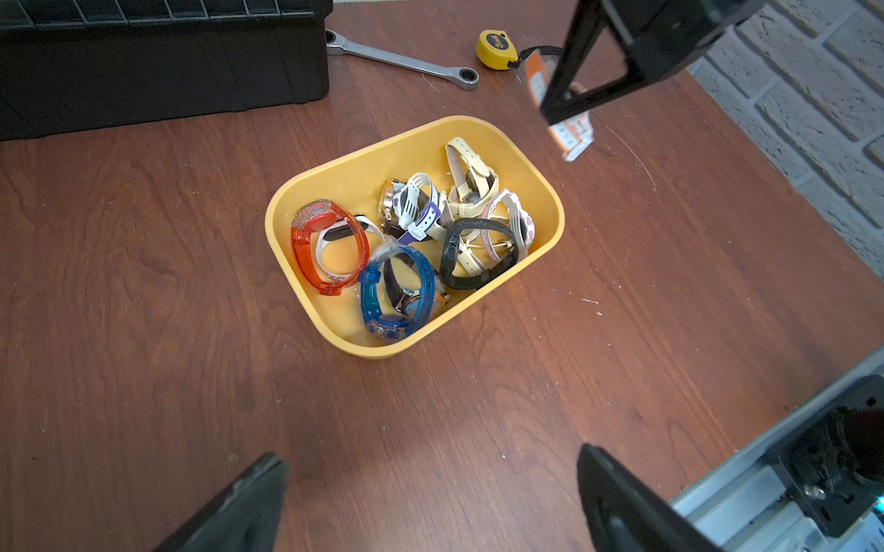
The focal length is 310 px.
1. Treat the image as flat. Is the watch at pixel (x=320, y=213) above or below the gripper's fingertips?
The watch at pixel (x=320, y=213) appears above the gripper's fingertips in the image.
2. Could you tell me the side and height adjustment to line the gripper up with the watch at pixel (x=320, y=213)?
Before approaching the watch at pixel (x=320, y=213), the arm must first move 98 mm to the left and 17 mm up.
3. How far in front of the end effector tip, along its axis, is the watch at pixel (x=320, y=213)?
Looking down the gripper's axis, the fingertips are behind the watch at pixel (x=320, y=213) by 195 mm.
